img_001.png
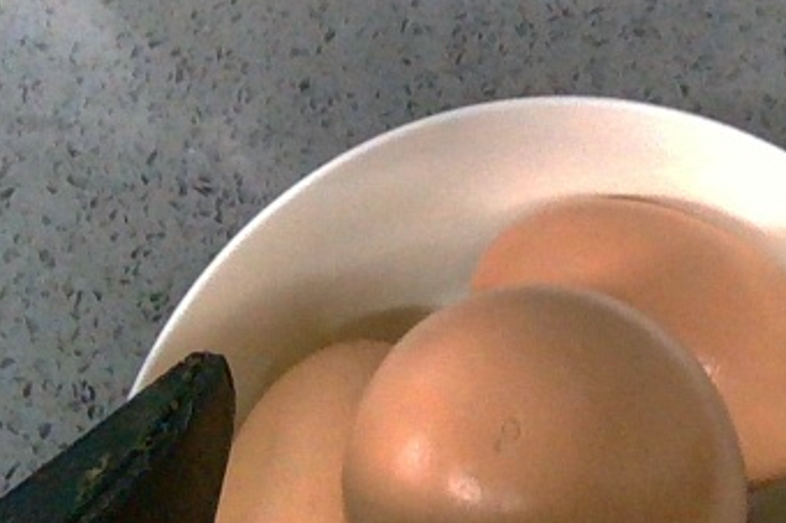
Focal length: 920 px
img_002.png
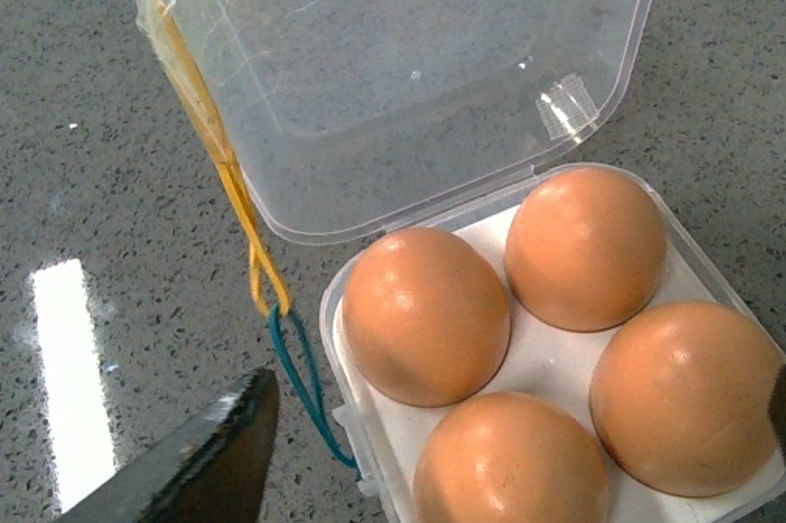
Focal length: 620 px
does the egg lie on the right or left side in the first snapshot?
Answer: right
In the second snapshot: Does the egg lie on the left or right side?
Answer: right
